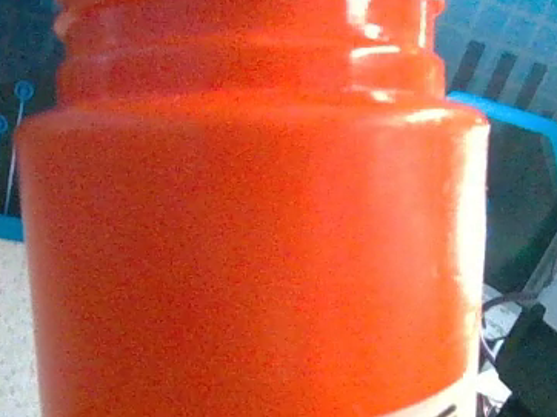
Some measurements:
The depth of the surface at (2,373) is 407 millimeters.
From the camera's viewpoint, the farther of the surface at (325,314) and the surface at (470,3) is the surface at (470,3).
Looking at the surface at (262,74) and the surface at (543,85), what sits nearer the lens is the surface at (262,74).
The scene depth at the surface at (528,194) is 757 millimeters.
The surface at (470,3) and the surface at (262,74) are 649 millimeters apart.
The surface at (340,142) is at a depth of 51 millimeters.
